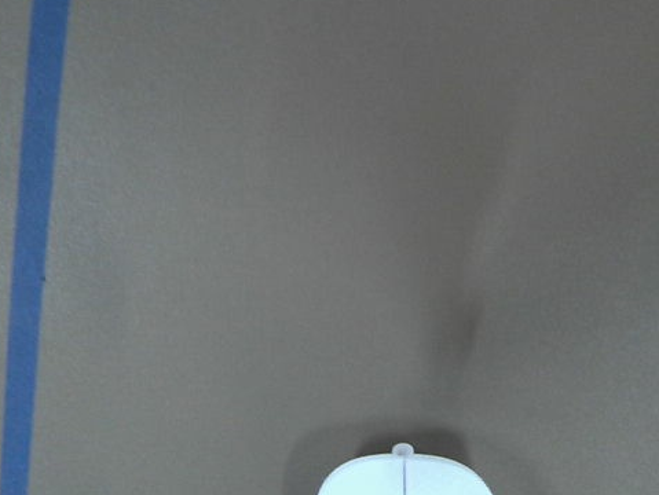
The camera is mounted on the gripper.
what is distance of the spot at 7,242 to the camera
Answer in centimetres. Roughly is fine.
20cm
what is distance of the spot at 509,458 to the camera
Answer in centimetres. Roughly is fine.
19cm
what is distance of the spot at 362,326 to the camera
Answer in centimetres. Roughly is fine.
19cm
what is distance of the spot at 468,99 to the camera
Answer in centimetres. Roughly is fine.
16cm
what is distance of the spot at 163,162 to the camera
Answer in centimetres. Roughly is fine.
18cm
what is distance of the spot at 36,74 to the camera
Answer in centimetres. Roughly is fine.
18cm
